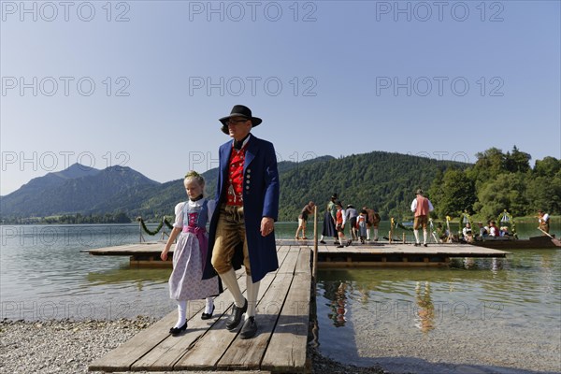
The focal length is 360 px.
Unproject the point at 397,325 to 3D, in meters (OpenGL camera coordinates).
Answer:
(2.50, -2.96, -7.67)

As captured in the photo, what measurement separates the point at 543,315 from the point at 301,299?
22.5 ft

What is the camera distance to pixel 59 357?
552 cm

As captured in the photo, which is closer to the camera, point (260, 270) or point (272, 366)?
point (272, 366)

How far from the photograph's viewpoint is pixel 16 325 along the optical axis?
8.11 meters

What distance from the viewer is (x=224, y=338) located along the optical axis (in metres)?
3.61

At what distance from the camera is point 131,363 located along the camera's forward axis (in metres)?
3.05

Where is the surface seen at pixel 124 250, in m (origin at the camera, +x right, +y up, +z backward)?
(-6.89, -2.79, -15.90)

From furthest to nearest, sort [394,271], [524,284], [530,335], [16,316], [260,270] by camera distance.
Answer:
1. [394,271]
2. [524,284]
3. [16,316]
4. [530,335]
5. [260,270]

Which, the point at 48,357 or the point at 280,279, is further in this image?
the point at 280,279

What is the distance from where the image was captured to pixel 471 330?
24.1 ft

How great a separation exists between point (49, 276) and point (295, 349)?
17.2m

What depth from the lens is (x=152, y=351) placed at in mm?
3330

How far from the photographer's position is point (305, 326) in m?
3.98

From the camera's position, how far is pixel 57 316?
905 centimetres

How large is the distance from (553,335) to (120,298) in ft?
36.0

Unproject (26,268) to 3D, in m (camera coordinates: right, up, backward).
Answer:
(-13.93, -4.49, -19.72)

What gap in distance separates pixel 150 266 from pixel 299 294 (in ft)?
42.5

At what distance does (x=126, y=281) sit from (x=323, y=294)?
25.1 feet

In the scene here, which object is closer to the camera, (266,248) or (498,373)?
(266,248)

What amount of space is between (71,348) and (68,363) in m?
0.90

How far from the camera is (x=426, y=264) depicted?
51.0ft

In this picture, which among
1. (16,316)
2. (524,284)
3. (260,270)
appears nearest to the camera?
(260,270)
